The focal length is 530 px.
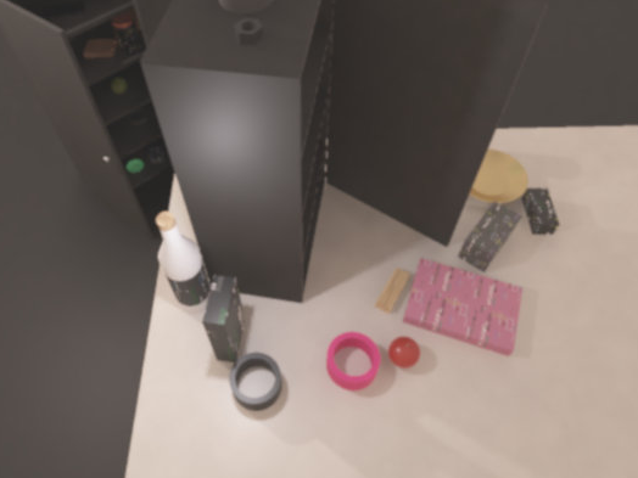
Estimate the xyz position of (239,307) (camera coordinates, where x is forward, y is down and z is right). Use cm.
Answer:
(102.4, 13.2, -15.6)

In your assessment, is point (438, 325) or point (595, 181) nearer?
point (438, 325)

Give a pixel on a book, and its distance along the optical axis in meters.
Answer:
(464,307), 1.107 meters

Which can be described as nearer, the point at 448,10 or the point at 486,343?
the point at 448,10

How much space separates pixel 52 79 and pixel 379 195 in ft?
3.989

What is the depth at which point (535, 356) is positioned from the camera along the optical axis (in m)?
1.086

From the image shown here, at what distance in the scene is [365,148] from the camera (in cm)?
113.3

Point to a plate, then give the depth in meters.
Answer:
[499, 178], 1.330 meters

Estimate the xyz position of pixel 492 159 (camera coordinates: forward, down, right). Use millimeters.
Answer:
(1353, -199, 431)

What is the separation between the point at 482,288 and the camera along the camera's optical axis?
44.52 inches

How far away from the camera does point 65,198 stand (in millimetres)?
2446

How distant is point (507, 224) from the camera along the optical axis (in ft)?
3.847

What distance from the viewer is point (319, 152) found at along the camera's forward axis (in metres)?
1.159

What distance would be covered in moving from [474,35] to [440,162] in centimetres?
28.0

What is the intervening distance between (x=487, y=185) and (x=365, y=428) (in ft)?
2.167

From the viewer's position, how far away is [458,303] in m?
1.111

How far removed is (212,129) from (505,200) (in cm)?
80.4

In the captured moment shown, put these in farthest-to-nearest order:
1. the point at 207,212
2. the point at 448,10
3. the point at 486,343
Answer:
1. the point at 486,343
2. the point at 207,212
3. the point at 448,10

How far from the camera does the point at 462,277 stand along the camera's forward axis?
3.753 ft
